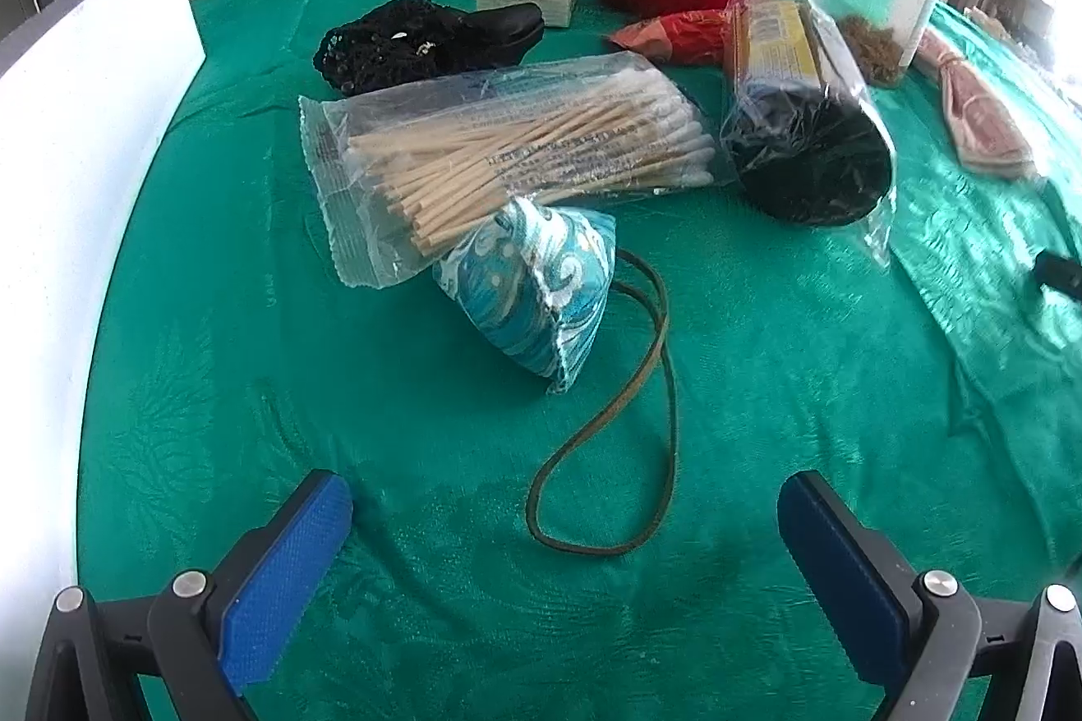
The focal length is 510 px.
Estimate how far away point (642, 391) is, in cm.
13.0
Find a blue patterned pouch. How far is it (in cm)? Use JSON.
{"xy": [536, 291], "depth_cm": 10.5}
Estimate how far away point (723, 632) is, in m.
0.096
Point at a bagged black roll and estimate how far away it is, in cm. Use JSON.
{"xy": [807, 126], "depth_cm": 13.6}
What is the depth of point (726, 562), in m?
0.106
